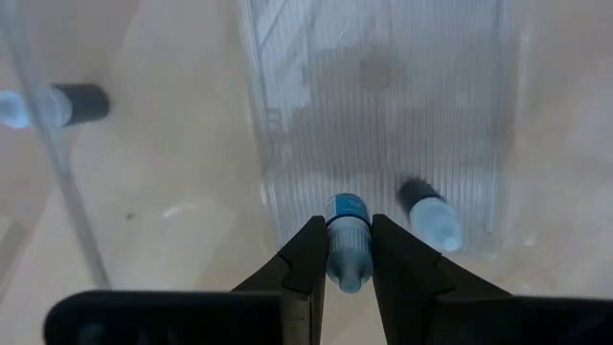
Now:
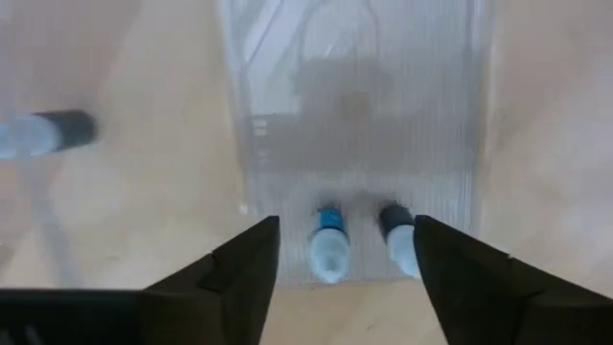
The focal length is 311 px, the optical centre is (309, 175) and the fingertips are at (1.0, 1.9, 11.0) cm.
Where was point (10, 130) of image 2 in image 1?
[28, 101]
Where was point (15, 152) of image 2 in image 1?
[32, 123]
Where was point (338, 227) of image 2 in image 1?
[357, 215]
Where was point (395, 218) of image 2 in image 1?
[417, 192]
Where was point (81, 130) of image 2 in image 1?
[95, 104]
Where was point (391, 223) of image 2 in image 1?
[413, 198]
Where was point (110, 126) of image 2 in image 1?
[123, 101]
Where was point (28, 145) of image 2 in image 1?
[45, 116]
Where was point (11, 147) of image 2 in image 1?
[28, 117]
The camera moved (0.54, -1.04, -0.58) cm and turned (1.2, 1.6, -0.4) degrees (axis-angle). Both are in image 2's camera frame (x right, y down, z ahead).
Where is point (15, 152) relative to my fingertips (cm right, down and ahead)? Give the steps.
Match in image 1: (32, 123)
Lens distortion: small
Corrected for the turn = (32, 123) rotated by (-1.2, -1.6, 0.4) degrees = (17, 126)
Shift in y = 126 - 152 = -26 px
Pixels from centre = 126 - 175 = -49 px
Depth = (focal length * move down - pixels from centre * move ahead) / shift = (311 * (-1.04) - (-49) * (-0.58)) / (-26) = (-323.44 - 28.42) / (-26) = -351.86 / (-26) = 13.5 cm
Right of the camera = (x - centre x) * depth / focal length = (15 - 309) * 13.5 / 311 = -12.8 cm
Down from the camera = (y - centre y) * depth / focal length = (152 - 175) * 13.5 / 311 = -1.0 cm
From the fingertips = (right, down, depth) - fingertips = (-12.8, -1.0, 13.5) - (1.0, 1.9, 11.0) = (-13.8, -2.9, 2.5) cm
Between the fingers? no
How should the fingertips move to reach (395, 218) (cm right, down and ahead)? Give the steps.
Match in image 1: (417, 192)
Lens distortion: small
Corrected for the turn = (417, 192) rotated by (-1.2, -1.6, 0.4) degrees = (407, 199)
Shift in y = 199 - 218 = -19 px
Pixels from centre = 199 - 175 = 24 px
Depth = (focal length * move down - pixels from centre * move ahead) / shift = (311 * (-1.04) - 24 * (-0.58)) / (-19) = (-323.44 - (-13.92)) / (-19) = -309.52 / (-19) = 16.3 cm
Right of the camera = (x - centre x) * depth / focal length = (395 - 309) * 16.3 / 311 = 4.5 cm
Down from the camera = (y - centre y) * depth / focal length = (218 - 175) * 16.3 / 311 = 2.3 cm
From the fingertips = (right, down, depth) - fingertips = (4.5, 2.3, 16.3) - (1.0, 1.9, 11.0) = (3.5, 0.4, 5.3) cm
Between the fingers? no
